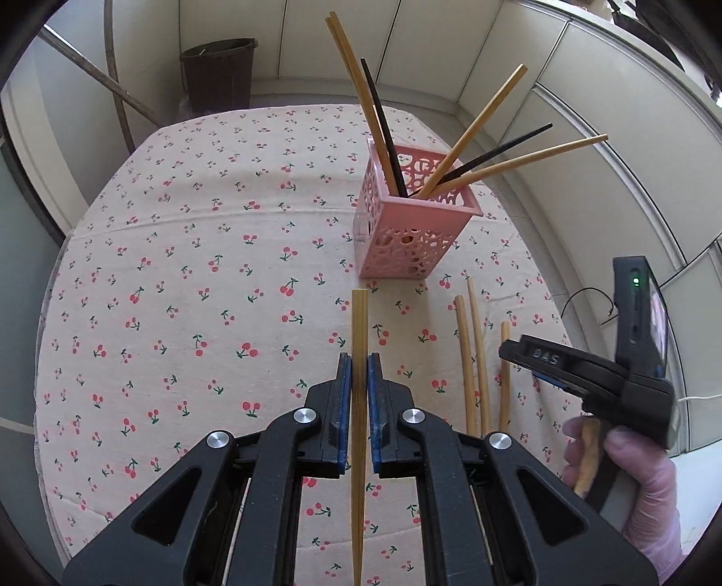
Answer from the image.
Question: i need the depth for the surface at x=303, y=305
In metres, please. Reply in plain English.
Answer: The depth of the surface at x=303, y=305 is 0.231 metres.

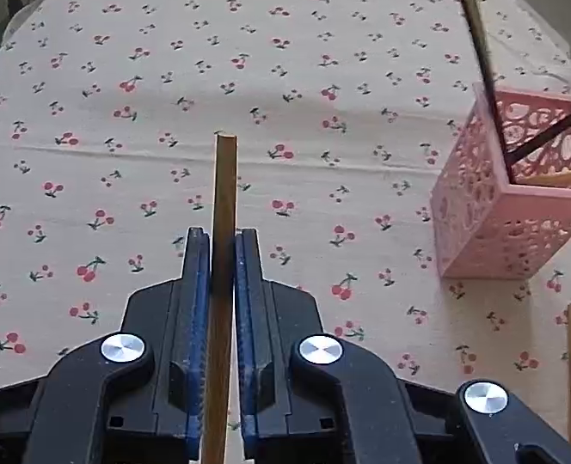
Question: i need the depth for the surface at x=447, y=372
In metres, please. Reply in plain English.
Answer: The depth of the surface at x=447, y=372 is 0.299 metres.

